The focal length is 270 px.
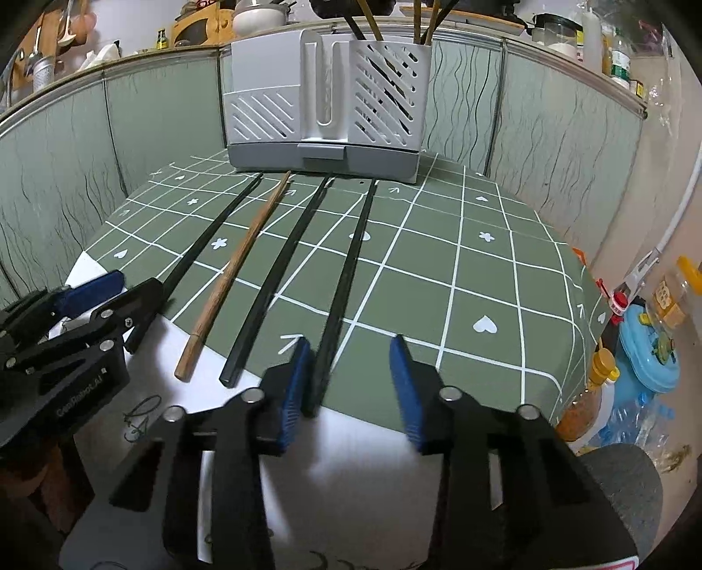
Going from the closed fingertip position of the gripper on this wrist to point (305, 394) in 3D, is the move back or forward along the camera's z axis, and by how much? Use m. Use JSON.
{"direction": "back", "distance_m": 0.020}

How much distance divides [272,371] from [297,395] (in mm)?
13

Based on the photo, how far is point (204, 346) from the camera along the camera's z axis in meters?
0.125

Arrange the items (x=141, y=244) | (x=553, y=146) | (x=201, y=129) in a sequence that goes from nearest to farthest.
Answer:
1. (x=141, y=244)
2. (x=553, y=146)
3. (x=201, y=129)

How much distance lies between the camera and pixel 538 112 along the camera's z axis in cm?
42.7

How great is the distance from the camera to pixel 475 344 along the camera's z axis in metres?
0.131

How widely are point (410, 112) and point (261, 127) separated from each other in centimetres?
17.3

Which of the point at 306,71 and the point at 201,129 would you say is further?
the point at 201,129

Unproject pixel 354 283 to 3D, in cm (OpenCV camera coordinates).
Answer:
(0.4, 0.2, 16.2)

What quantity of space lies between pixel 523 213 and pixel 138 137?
0.915m

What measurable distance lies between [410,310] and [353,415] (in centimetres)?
6.8

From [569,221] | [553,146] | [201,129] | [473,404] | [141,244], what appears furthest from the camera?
[201,129]

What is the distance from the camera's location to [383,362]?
0.407 ft

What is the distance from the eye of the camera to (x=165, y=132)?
0.601 metres

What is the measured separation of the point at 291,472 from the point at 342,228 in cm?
16.9

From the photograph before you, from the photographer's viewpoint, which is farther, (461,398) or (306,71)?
(306,71)

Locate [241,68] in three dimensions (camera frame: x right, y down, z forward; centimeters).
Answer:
(-13.1, -26.2, 23.7)

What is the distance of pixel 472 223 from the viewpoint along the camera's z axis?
0.226 meters

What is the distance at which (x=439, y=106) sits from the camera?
1.788ft

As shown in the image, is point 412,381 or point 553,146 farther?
point 553,146

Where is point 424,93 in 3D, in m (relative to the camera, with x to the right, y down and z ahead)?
(0.076, -0.188, 0.216)

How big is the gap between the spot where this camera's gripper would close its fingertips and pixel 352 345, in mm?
5

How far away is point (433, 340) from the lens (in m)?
0.133

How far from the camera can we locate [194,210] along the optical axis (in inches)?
9.21

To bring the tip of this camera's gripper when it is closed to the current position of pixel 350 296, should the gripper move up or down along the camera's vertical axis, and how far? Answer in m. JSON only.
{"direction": "up", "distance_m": 0.027}

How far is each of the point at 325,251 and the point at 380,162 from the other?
150 millimetres

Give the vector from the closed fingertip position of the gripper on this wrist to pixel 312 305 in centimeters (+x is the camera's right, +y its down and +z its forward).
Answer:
(-2.1, -2.2, 2.0)
